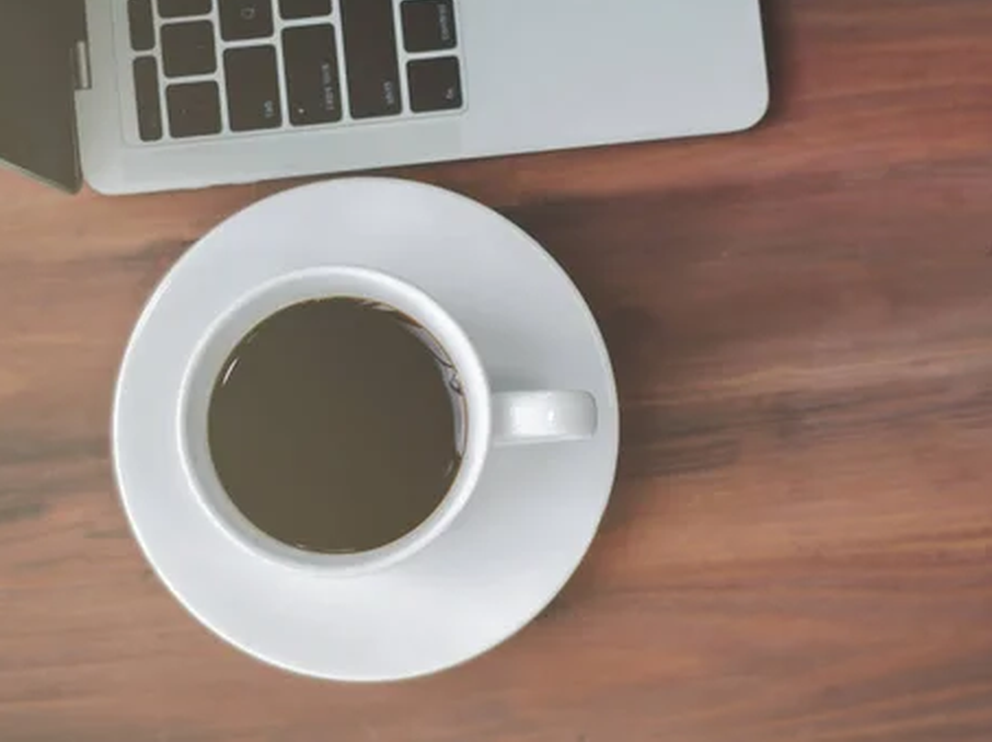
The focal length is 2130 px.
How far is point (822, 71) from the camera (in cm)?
68.8
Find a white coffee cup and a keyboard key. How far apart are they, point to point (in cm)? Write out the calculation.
White coffee cup: at (450, 351), depth ≈ 62.8 cm
Keyboard key: at (371, 53), depth ≈ 67.1 cm
Gap across the image ≈ 9.7 cm
Depth gap = 67.1 - 62.8 = 4.3 cm
Total distance = √(gap across the image² + depth gap²) = √(9.7² + 4.3²) = 10.6 cm
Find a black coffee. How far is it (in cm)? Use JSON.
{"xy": [333, 427], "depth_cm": 65.8}
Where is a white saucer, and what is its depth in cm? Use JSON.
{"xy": [513, 482], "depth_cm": 65.8}
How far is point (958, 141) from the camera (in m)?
0.688
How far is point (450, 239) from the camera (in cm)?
66.1
